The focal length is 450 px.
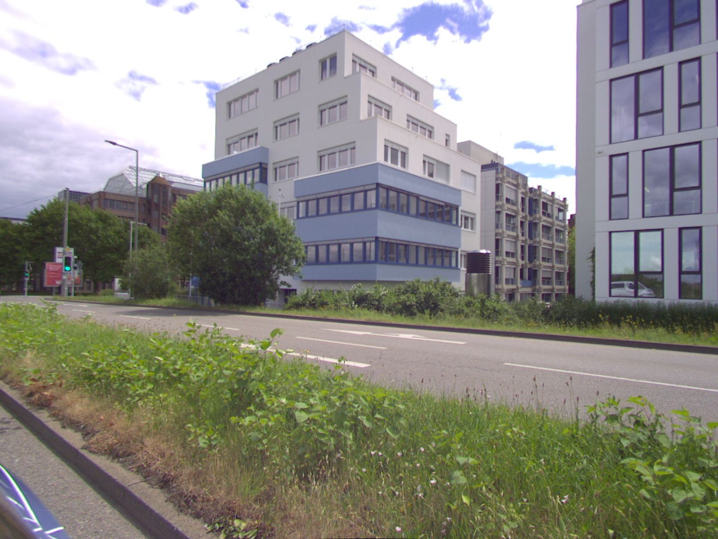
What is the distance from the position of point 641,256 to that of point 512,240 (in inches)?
1677

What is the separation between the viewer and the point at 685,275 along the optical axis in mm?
18664

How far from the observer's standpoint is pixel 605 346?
9.36 metres

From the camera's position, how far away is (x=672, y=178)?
1881 centimetres

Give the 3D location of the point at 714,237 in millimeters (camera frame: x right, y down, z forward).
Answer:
(14505, -1260, 17837)

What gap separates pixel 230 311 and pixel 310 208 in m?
18.8

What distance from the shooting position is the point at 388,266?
31572mm

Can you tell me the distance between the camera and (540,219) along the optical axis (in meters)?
67.3

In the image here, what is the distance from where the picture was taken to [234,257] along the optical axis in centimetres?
2034

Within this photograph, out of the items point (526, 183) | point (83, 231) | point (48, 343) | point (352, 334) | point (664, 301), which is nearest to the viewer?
point (48, 343)

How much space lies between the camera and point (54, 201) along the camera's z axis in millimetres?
70544

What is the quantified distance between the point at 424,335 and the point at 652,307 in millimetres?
12542

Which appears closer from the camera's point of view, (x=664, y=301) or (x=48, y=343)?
(x=48, y=343)

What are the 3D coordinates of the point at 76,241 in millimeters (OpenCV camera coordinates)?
(-41163, -3932, 66754)

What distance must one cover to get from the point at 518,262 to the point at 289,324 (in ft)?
170

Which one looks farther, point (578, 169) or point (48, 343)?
point (578, 169)

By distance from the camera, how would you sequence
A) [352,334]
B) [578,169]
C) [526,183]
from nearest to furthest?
[352,334]
[578,169]
[526,183]

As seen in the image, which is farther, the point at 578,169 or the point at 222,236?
the point at 578,169

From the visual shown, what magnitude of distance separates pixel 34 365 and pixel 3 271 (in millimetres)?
79739

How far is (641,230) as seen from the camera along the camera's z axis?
1978 cm

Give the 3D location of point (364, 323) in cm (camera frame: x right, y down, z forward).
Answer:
(17, 170, 1461)

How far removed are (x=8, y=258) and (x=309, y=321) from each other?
247 ft

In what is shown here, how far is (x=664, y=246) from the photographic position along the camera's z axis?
19.0 m
